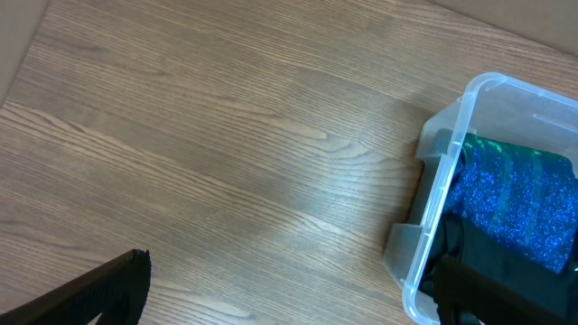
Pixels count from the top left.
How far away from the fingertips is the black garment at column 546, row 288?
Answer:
42.1 cm
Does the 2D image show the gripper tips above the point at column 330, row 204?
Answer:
nope
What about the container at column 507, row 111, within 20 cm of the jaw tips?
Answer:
nope
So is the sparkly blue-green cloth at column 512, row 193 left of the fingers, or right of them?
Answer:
right
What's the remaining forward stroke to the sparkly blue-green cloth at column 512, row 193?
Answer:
25.2 cm
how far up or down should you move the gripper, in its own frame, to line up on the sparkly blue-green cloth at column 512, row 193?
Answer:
12.9 cm down
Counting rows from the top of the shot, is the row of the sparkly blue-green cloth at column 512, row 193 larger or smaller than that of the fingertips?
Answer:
smaller
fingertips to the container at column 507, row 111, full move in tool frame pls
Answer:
26.5 cm right; 2.7 cm down; 27.9 cm forward
